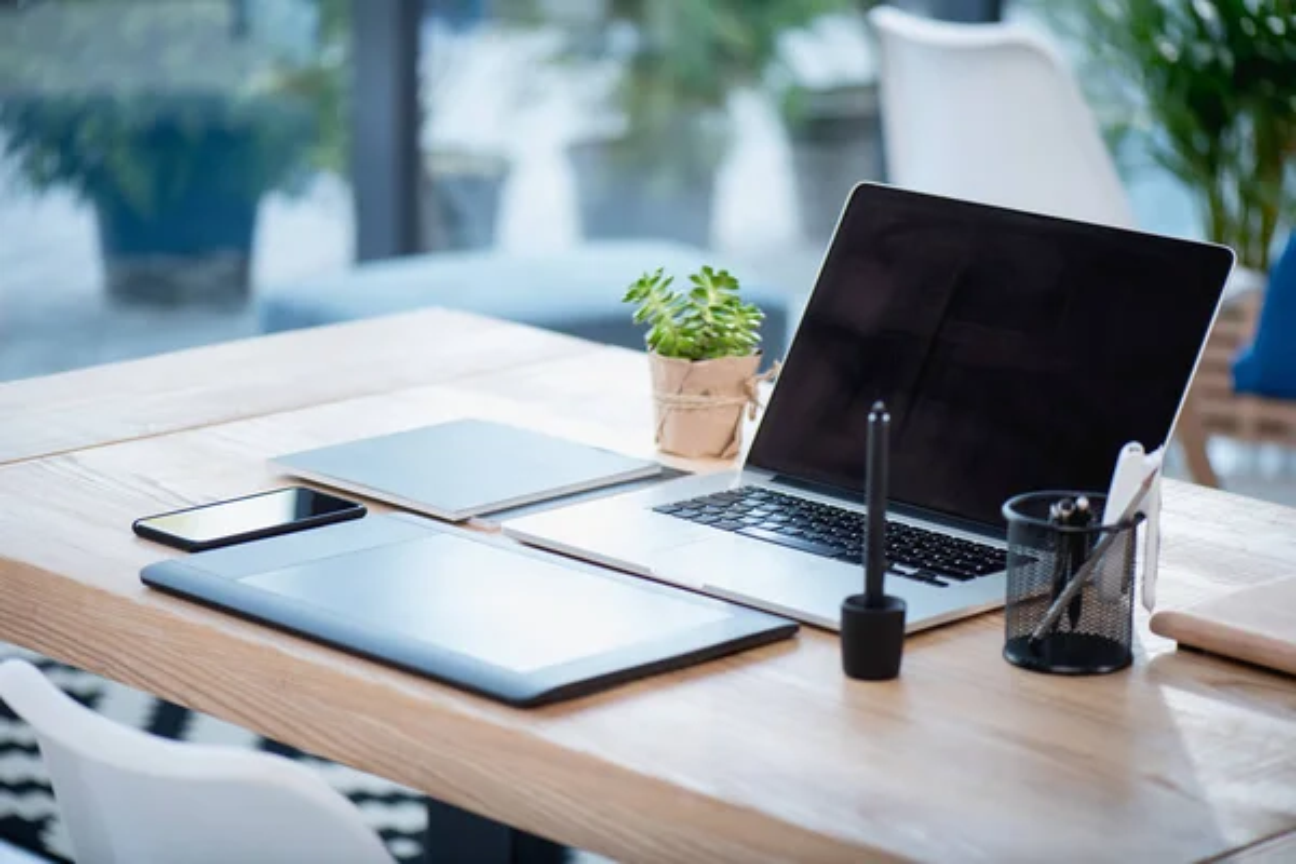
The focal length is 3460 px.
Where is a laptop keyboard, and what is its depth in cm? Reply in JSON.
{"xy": [839, 534], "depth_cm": 243.9}
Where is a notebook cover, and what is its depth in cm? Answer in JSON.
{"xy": [463, 467], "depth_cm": 261.8}
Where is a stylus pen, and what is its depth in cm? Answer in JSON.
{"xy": [875, 506], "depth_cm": 217.5}
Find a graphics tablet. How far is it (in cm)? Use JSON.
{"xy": [465, 605], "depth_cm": 227.6}
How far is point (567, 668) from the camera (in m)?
2.162
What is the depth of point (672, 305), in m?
2.732
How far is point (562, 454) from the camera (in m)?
2.667
